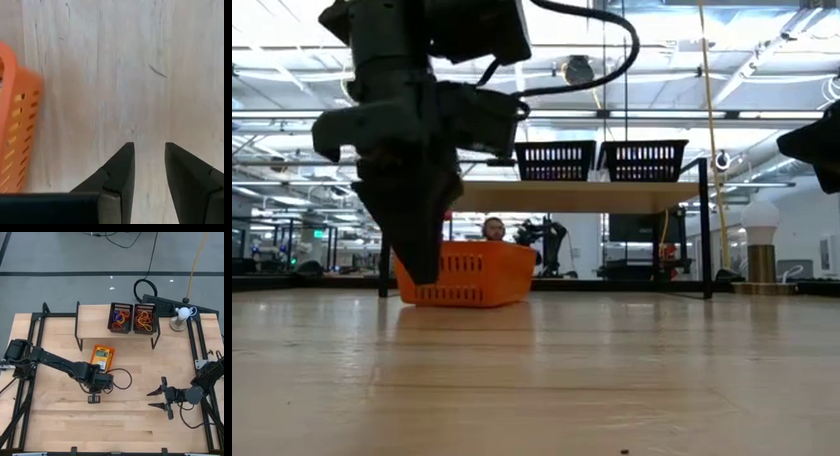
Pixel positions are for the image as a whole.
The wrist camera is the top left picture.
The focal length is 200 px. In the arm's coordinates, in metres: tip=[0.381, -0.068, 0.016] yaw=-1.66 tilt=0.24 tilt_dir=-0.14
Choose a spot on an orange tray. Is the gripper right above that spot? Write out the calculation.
Orange tray: pixel (10, 124)
Where the gripper would land: (145, 139)
Error right in the picture ≈ -0.065 m
Error up in the picture ≈ 0.016 m
Picture right, in the arm's axes = (cos(yaw), sin(yaw)) = (cos(-1.66), sin(-1.66)) = (-0.089, -0.996)
Picture up, in the arm's axes = (-sin(yaw), cos(yaw)) = (0.996, -0.089)
Move = error right · picture right + error up · picture up = -0.065 · (-0.089, -0.996) + 0.016 · (0.996, -0.089) = (0.022, 0.063) m
Target = tip + move = (0.381, -0.068) + (0.022, 0.063) = (0.403, -0.005) m
Distance to move = √(0.022² + 0.063²) = 0.067 m
Lined up (within 0.02 m)? 0.067 ≥ 0.02, so no
